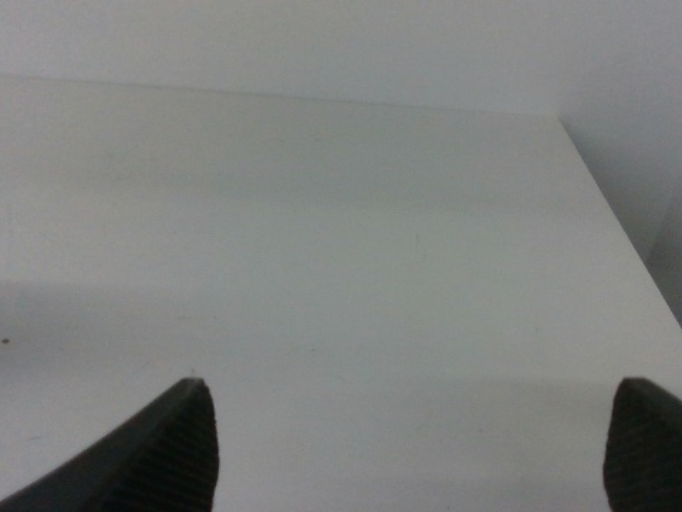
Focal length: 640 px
Tell me if point <255, 30> is farther away than point <318, 241>.
(A) No
(B) Yes
B
How far away from the viewer does point <662, 155> sit?
(A) 0.648 m
(B) 0.351 m
(C) 1.197 m
A
Is the separation between point <360, 278> and the camera under 0.2 m?
(A) No
(B) Yes
A
depth check: point <291, 123> vs point <148, 218>, which is farther
(A) point <291, 123>
(B) point <148, 218>
A
From where this photo was taken, how far away is point <543, 243>?
(A) 0.716 m
(B) 0.436 m
(C) 0.266 m
B
Could you work out the distance between point <662, 155> and point <360, 278>?
(A) 0.426 m
(B) 0.164 m
(C) 0.686 m
(D) 0.265 m
A
